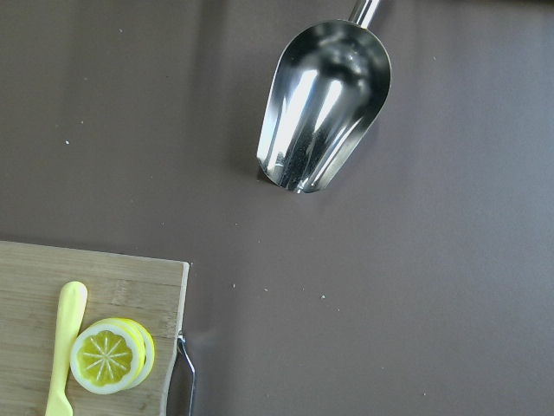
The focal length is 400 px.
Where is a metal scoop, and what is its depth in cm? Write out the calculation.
Position in the image: (331, 80)
Endpoints: (274, 75), (379, 110)
Apparent span = sqrt((379 - 274)**2 + (110 - 75)**2) = 111 px
Real span ~ 9.3 cm
Depth = focal length * real span / apparent span = 400 * 9.3 / 111 = 33.5 cm
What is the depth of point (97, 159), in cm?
37.0
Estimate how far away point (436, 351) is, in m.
0.350
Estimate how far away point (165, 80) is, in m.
0.376
